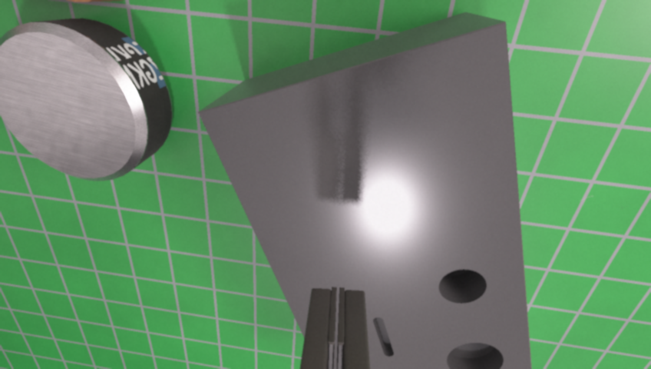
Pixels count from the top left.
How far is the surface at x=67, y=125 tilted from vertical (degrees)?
roughly 90 degrees
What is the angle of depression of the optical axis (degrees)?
roughly 61 degrees
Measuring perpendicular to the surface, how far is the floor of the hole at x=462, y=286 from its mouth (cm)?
roughly 2 centimetres
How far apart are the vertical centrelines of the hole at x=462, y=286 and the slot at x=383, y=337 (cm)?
roughly 5 centimetres
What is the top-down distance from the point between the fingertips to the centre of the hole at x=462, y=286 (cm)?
roughly 6 centimetres
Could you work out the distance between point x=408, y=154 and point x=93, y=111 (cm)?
roughly 16 centimetres
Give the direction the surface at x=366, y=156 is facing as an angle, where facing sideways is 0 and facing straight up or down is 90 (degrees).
roughly 90 degrees
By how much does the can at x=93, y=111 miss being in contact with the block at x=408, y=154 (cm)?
roughly 4 centimetres
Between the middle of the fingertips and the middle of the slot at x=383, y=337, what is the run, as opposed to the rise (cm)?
roughly 7 centimetres
